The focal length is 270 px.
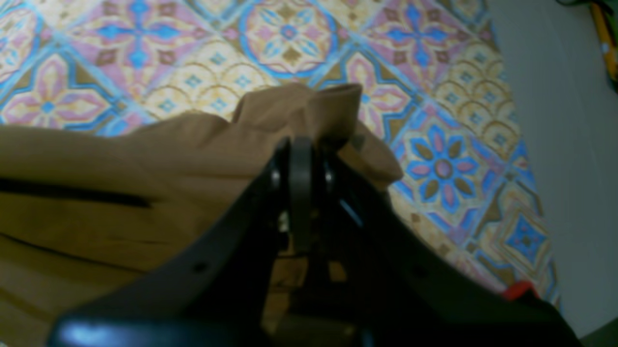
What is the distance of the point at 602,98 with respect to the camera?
0.28 metres

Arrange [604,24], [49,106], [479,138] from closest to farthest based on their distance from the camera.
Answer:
[49,106]
[479,138]
[604,24]

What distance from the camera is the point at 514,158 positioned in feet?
0.79

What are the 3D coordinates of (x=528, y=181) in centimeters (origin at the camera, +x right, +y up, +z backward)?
(19.8, -0.7, -23.8)

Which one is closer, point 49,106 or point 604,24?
point 49,106

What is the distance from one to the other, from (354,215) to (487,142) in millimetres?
223

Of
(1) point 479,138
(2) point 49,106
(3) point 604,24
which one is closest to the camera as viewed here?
(2) point 49,106

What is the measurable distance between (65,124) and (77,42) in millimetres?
70

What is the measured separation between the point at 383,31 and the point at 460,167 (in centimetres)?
14.6

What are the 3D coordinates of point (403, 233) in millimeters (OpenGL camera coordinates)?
(25, -16, -70)

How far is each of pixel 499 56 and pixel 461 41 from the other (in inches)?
1.69

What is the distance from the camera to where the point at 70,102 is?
19.9 centimetres

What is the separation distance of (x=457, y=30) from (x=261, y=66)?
202 millimetres

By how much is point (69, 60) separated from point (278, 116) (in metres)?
0.17

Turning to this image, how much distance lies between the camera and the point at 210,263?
0.06 meters

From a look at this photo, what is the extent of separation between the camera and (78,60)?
0.677ft

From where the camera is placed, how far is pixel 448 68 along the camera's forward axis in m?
0.25

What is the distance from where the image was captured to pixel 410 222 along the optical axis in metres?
0.21

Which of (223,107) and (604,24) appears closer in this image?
(223,107)

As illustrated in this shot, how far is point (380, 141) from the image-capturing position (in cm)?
22.6

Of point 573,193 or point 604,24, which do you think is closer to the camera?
point 573,193

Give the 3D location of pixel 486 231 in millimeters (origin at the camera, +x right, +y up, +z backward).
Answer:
(149, -49, -221)

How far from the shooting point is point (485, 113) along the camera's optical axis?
9.76 inches
